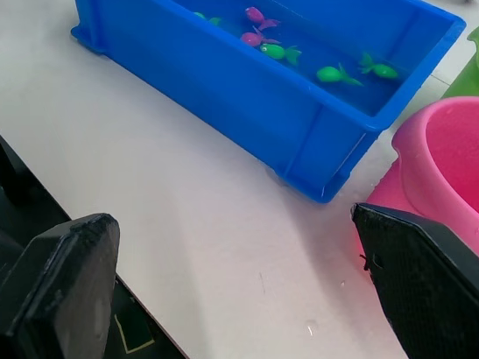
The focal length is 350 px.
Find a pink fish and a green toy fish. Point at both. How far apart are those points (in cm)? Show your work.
Pink fish: pixel (256, 16), depth: about 35.4 cm
Green toy fish: pixel (327, 74), depth: about 31.4 cm
Difference in the image plane: about 9.6 cm
Depth difference = 35.4 - 31.4 = 4.0 cm
Straight-line distance = sqrt(difference in the image plane^2 + depth difference^2) = sqrt(9.6^2 + 4.0^2) = 10.4 cm
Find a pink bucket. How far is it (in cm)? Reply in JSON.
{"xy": [438, 179], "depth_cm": 16.9}
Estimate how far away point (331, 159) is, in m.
0.23
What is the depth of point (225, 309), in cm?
21.4
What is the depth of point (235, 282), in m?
0.22
